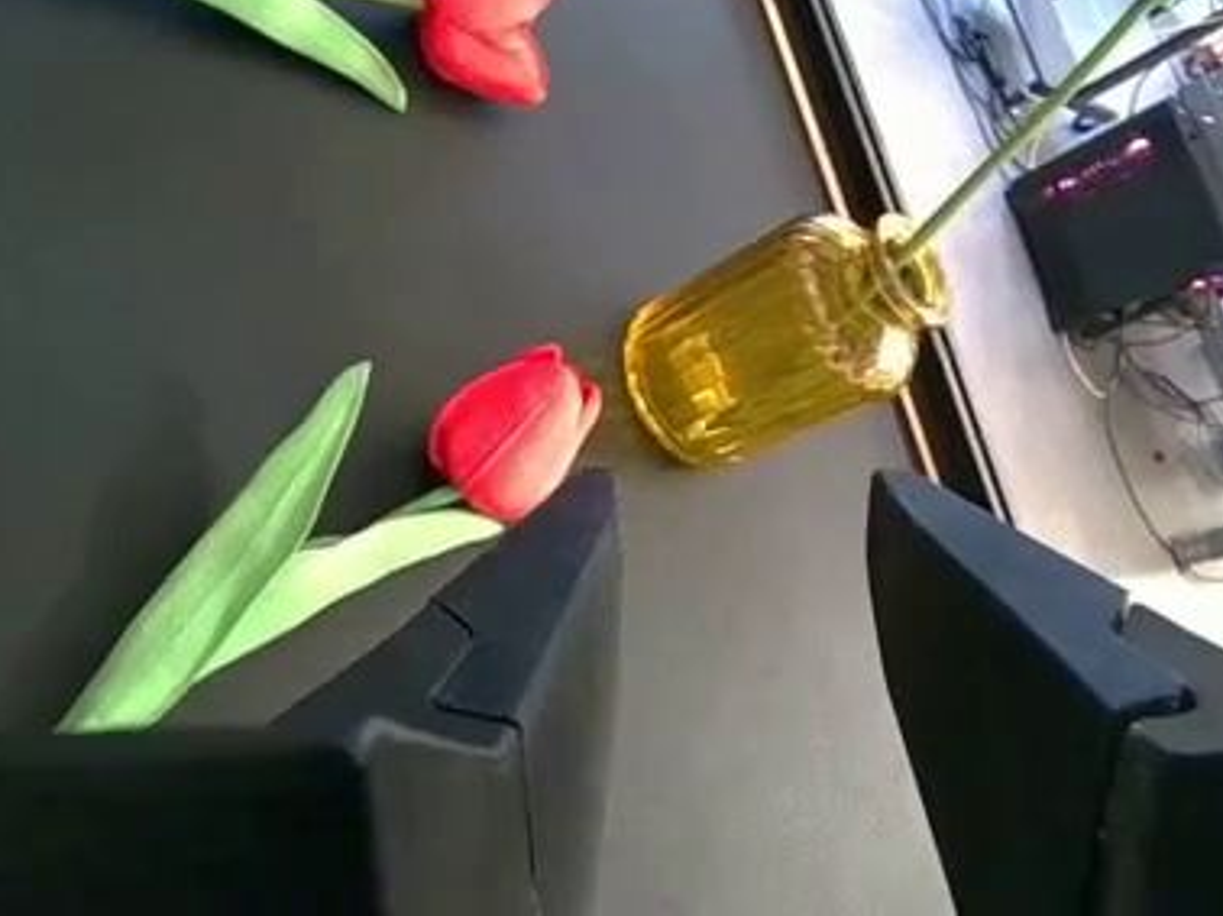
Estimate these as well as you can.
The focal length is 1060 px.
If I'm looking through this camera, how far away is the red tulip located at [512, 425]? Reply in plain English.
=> I'd say 25.6 cm.
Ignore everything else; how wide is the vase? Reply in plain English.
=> I'd estimate 5.6 cm.
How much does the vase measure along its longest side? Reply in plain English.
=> Around 10.3 cm long.
